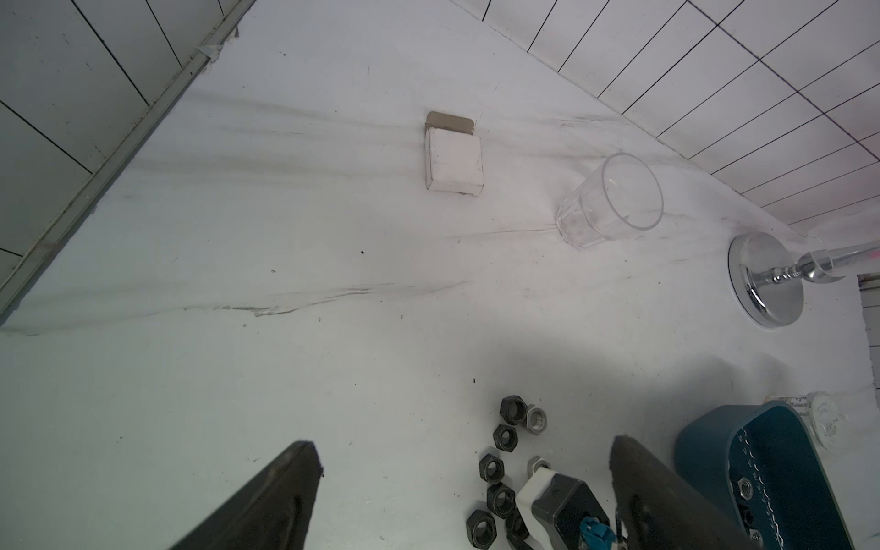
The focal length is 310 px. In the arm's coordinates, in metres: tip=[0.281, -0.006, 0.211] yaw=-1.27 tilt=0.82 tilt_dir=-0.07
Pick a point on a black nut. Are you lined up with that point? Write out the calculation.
Black nut: at (481, 522)
Where the gripper would land if lowered straight down: (369, 398)
Offset right in the image ≈ 0.102 m
Offset up in the image ≈ -0.099 m
Image right, in the arm's axes = (cos(yaw), sin(yaw)) = (cos(-1.27), sin(-1.27)) = (0.296, -0.955)
Image up, in the arm's axes = (-sin(yaw), cos(yaw)) = (0.955, 0.296)
Move = offset right · image right + offset up · image up = 0.102 · (0.296, -0.955) + (-0.099) · (0.955, 0.296) = (-0.064, -0.127) m
New position = tip + move = (0.281, -0.006) + (-0.064, -0.127) = (0.217, -0.133) m
Length of the move = √((-0.064)² + (-0.127)²) = 0.142 m
Lined up (within 0.02 m)? 0.142 ≥ 0.02, so no
